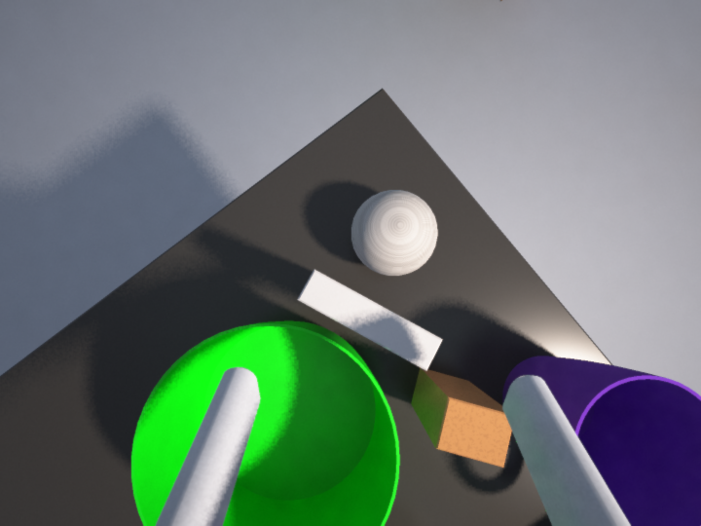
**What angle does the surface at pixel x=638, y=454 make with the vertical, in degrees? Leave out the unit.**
4

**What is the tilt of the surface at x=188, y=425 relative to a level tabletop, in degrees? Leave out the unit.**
85

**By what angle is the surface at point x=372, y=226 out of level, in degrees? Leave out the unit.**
35

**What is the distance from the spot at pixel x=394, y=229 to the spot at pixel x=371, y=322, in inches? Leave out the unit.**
2.6

